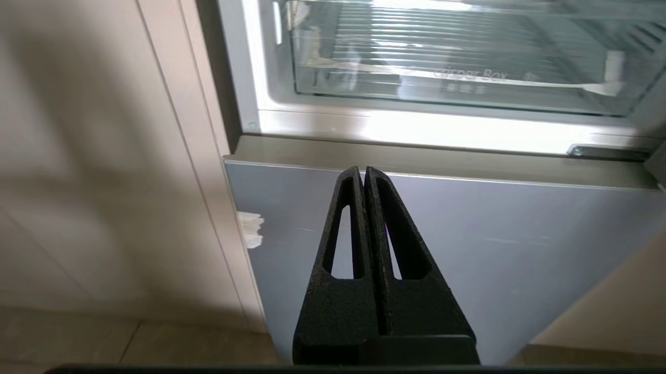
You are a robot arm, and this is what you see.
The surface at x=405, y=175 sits 44.4 cm from the camera.
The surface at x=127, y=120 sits 51.4 cm from the camera.
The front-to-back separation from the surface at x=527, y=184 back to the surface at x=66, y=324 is 60.9 cm.
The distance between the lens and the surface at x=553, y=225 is 48.9 cm.
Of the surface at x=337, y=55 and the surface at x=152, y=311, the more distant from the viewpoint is the surface at x=152, y=311.
